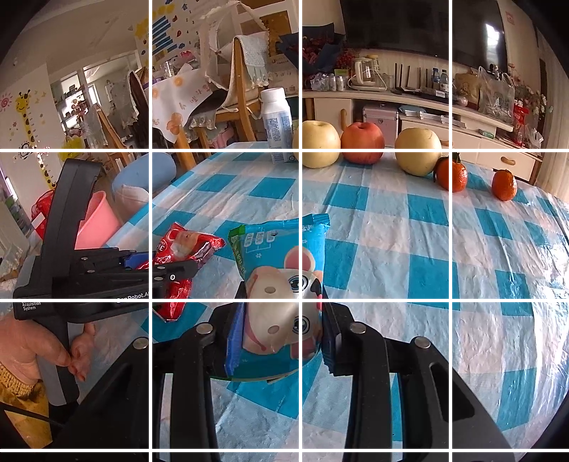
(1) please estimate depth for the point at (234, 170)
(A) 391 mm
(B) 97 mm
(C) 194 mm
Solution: A
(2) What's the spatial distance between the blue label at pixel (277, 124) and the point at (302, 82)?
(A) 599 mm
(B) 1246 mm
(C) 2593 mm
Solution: B
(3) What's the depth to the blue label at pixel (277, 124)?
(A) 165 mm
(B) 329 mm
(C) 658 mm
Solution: B
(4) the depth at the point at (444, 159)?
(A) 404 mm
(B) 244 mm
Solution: B
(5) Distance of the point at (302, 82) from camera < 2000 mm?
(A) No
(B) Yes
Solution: B
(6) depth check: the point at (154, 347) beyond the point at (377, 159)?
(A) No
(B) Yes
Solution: A
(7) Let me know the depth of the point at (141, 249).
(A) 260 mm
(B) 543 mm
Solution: A
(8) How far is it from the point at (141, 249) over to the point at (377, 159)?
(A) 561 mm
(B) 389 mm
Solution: B
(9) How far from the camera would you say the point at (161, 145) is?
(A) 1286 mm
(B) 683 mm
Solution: A
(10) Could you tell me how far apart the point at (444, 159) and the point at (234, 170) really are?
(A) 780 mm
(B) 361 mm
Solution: B
